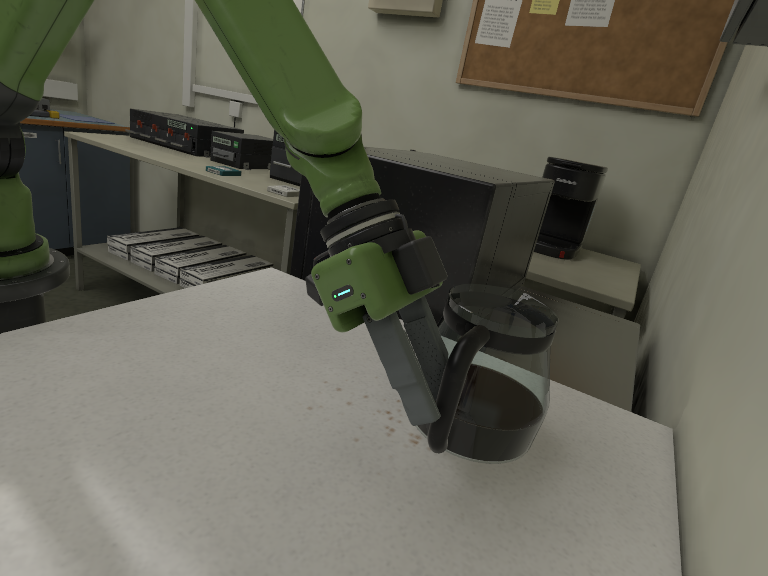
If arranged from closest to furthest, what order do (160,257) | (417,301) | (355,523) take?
(355,523), (417,301), (160,257)

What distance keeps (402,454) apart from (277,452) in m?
0.11

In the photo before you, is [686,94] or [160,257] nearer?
[686,94]

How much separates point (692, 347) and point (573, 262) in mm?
994

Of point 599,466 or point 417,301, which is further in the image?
point 599,466

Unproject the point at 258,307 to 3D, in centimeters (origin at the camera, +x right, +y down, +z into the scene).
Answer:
(-17.2, 2.7, 62.7)

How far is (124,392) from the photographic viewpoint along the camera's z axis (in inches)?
16.17

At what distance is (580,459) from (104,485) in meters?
0.40

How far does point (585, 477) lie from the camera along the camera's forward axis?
1.362 ft

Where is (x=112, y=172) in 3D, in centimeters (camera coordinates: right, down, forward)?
(-176.5, -75.1, 296.7)

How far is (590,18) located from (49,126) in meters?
2.80

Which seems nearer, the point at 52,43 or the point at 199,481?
the point at 199,481

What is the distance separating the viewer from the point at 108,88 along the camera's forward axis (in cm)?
313.2

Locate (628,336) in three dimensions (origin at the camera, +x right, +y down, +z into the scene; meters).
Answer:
(0.514, 0.102, 0.959)

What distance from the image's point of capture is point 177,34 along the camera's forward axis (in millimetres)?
2700

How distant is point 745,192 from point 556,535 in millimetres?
552

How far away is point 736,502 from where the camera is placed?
0.29m

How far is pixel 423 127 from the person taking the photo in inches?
81.06

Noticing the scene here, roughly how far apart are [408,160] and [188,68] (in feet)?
8.07

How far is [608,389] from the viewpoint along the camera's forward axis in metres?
0.72

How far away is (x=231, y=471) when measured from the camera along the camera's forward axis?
1.140 ft

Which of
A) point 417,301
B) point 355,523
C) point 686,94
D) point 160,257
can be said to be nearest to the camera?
point 355,523

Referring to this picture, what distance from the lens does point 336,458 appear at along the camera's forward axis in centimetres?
38.1
